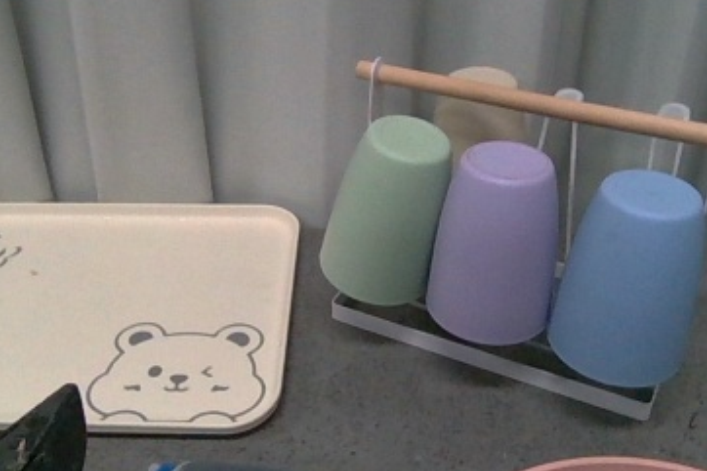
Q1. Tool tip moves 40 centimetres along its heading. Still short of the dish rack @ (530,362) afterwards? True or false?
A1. False.

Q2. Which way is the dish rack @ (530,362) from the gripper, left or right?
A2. Right.

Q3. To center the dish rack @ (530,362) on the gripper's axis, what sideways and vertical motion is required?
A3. Right 12.4 centimetres, down 25.7 centimetres.

